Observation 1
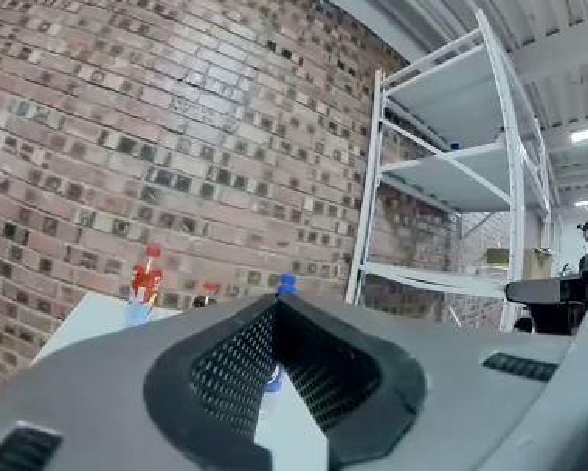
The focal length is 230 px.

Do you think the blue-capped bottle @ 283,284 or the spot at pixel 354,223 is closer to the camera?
blue-capped bottle @ 283,284

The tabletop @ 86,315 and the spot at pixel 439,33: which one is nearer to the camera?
tabletop @ 86,315

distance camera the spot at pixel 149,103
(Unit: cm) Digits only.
58.4

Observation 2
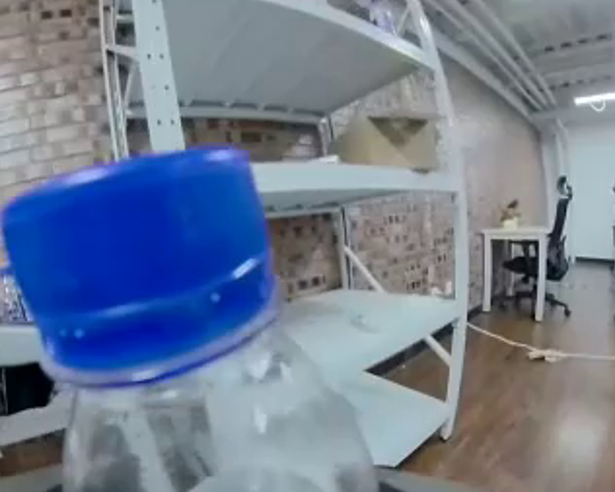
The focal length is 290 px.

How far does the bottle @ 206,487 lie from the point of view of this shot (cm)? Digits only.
4.9

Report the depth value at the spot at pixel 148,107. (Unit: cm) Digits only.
42.3

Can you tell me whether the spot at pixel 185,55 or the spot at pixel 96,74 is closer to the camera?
spot at pixel 185,55

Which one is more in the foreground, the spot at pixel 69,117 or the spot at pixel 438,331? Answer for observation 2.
spot at pixel 69,117

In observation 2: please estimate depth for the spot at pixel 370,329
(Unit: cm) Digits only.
83.8

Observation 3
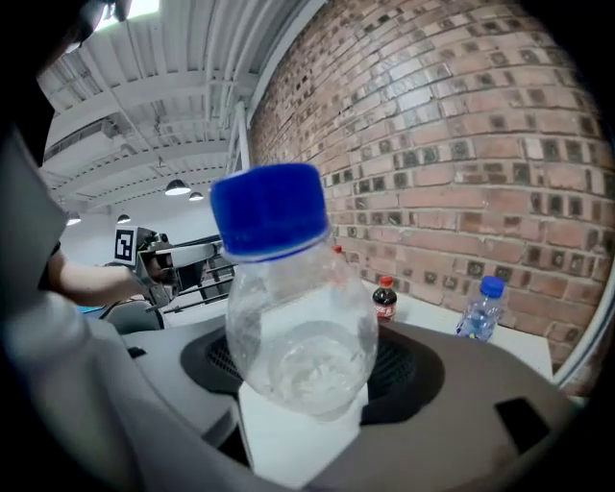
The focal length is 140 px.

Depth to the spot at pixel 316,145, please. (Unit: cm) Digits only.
65.9

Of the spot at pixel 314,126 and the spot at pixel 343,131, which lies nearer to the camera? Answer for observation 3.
spot at pixel 343,131

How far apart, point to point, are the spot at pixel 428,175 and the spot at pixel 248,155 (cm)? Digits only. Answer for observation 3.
167.8

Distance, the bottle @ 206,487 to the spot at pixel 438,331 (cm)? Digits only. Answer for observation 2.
251.0

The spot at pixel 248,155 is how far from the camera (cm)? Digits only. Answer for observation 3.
140.0

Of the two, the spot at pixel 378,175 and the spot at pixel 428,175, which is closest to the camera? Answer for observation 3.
spot at pixel 428,175

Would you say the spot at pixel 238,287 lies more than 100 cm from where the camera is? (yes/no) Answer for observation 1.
no

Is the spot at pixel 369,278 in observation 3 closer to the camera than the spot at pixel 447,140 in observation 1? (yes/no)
yes

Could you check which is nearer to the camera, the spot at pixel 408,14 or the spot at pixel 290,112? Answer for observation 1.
spot at pixel 290,112

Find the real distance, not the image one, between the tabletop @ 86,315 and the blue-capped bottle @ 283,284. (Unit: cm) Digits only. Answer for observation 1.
51.3

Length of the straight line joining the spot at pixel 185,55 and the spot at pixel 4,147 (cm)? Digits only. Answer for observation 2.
67.1

